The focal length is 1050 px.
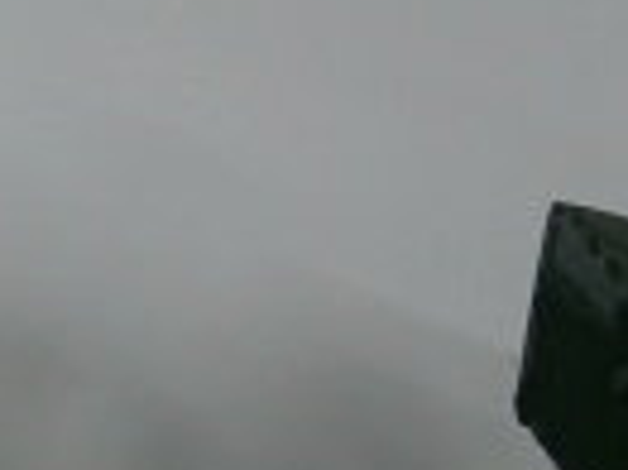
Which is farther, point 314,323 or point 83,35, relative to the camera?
point 83,35

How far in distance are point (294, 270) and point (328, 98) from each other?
38 millimetres

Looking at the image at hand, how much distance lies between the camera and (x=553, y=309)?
10.0 centimetres

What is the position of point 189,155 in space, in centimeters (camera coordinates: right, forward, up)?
(-2.1, 17.3, 1.3)

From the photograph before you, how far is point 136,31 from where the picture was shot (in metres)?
0.19

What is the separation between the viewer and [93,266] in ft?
0.51

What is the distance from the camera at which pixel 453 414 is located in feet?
0.50

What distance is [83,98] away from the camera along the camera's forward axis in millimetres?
176

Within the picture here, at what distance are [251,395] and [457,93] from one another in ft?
0.24

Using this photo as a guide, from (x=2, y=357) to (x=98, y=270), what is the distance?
20 mm

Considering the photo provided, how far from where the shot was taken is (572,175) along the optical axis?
0.18 meters

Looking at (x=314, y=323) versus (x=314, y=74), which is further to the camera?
(x=314, y=74)

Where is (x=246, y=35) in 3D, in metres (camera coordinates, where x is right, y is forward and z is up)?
(-0.013, 0.192, 0.036)

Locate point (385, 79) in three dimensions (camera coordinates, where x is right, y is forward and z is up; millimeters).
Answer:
(12, 191, 28)

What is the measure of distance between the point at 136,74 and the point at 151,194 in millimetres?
27

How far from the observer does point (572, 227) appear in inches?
3.84

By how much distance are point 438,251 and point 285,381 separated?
3.5 cm

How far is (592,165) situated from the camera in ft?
0.61

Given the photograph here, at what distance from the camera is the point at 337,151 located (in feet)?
0.59
